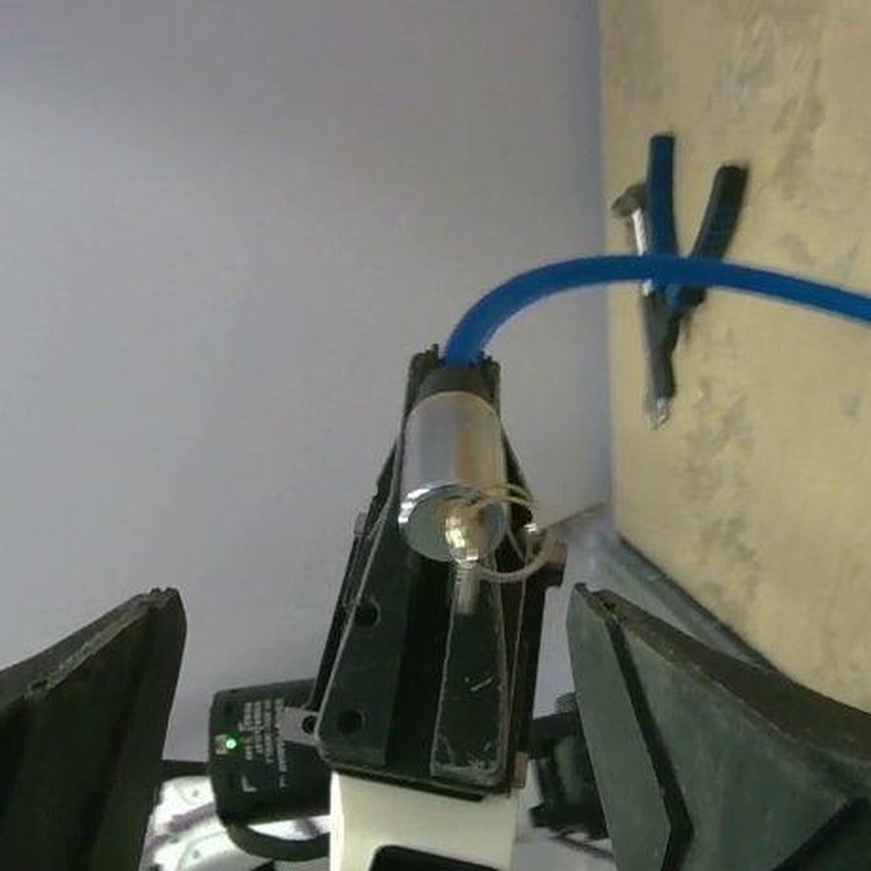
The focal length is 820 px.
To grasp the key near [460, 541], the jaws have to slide right.
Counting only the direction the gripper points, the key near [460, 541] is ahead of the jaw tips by 0.03 meters.
